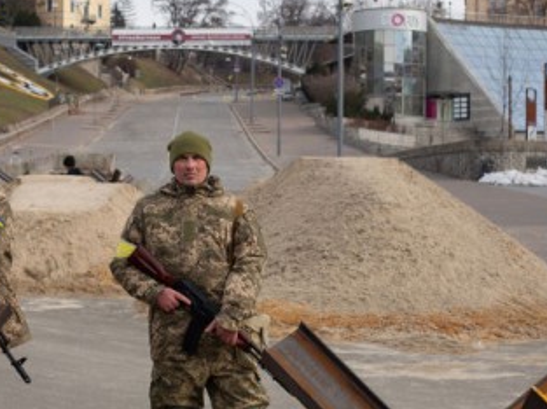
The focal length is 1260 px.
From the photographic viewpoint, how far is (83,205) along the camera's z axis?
52.9ft

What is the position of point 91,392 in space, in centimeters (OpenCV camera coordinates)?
(-124, 128, 851)

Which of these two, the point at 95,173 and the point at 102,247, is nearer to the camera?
the point at 102,247

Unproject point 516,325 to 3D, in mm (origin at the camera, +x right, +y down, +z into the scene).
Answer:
(2235, 1119, 11577)

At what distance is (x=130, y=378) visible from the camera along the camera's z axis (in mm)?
9141

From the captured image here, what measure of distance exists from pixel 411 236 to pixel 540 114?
6410cm

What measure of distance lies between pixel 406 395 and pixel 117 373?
2229 millimetres

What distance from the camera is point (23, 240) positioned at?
1504cm

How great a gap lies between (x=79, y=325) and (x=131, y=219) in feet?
22.7

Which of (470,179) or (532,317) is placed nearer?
(532,317)

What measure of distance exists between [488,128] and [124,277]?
70441 mm

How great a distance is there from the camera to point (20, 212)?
15.6 metres

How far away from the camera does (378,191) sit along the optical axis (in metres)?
13.5

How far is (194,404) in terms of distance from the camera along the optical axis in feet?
16.5

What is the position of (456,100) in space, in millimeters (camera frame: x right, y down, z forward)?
(11322, -6409, 78034)

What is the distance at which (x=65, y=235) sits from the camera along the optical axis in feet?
50.0

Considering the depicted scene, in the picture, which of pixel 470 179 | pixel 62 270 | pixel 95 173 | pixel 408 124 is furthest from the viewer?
pixel 408 124

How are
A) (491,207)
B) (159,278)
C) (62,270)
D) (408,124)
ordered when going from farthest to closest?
(408,124), (491,207), (62,270), (159,278)

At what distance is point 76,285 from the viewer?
14593mm

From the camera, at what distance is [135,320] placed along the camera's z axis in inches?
485

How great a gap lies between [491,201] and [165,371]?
99.8 ft

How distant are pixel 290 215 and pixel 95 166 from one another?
10794 millimetres

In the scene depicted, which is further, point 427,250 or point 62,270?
point 62,270
